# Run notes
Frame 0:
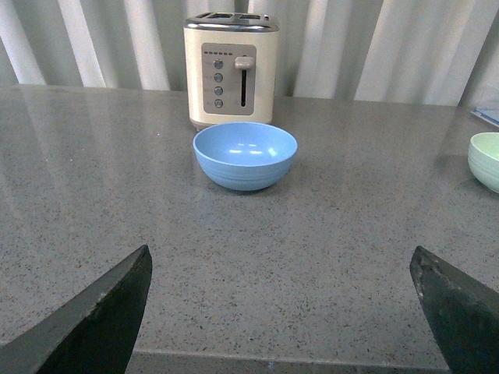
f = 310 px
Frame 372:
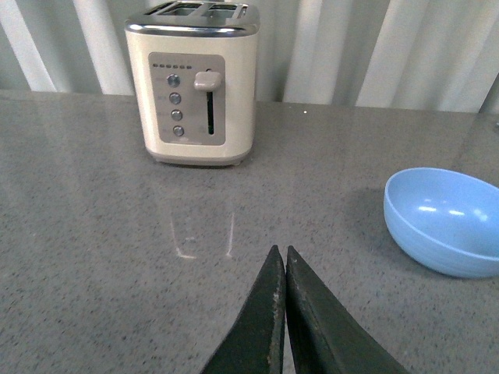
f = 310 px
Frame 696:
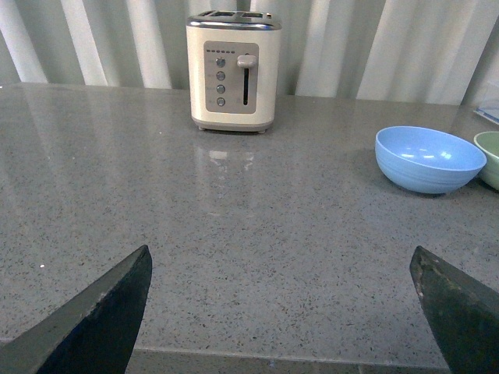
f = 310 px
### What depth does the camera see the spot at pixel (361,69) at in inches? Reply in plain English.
I'd estimate 29.8 inches.

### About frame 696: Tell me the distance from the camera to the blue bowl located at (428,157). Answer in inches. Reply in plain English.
Depth: 17.8 inches.

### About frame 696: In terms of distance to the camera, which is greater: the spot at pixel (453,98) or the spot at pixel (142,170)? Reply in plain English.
My answer is the spot at pixel (453,98).

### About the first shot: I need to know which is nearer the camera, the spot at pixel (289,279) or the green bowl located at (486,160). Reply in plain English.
The spot at pixel (289,279) is closer.

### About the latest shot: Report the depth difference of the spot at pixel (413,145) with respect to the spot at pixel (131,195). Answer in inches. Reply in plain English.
3.0 inches behind.

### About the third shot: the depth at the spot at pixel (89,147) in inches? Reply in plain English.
Somewhere near 19.6 inches.

